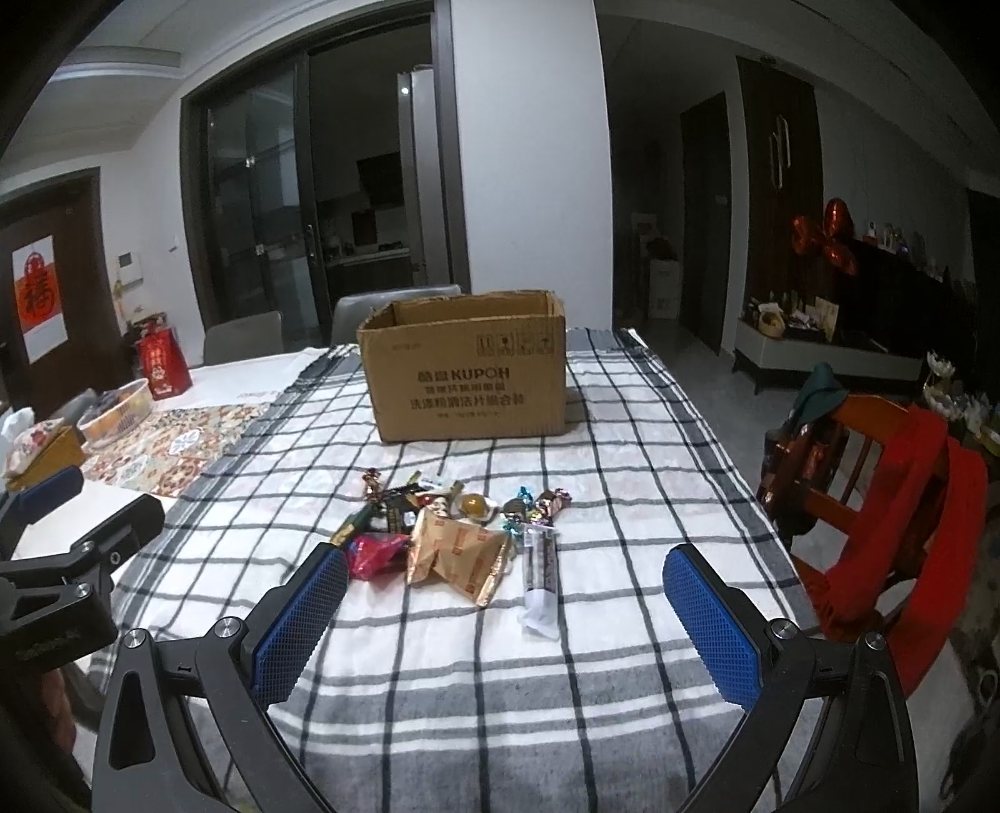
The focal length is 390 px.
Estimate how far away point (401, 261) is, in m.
3.27
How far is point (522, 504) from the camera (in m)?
0.35
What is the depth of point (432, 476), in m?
0.40
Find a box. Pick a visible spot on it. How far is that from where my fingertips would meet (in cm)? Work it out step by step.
Where the fingertips would meet: at (509, 537), depth ≈ 12.9 cm
Box: at (453, 368), depth ≈ 42.1 cm
Ahead = object depth − fingertip depth = 42.1 − 12.9 = 29.2 cm
Right of the fingertips ≈ -5.9 cm
Down from the fingertips ≈ -10.5 cm
Total distance = √(ahead² + right² + down²) = √(29.2² + (-5.9)² + (-10.5)²) = 31.6 cm
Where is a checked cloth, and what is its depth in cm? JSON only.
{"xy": [425, 701], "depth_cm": 20.5}
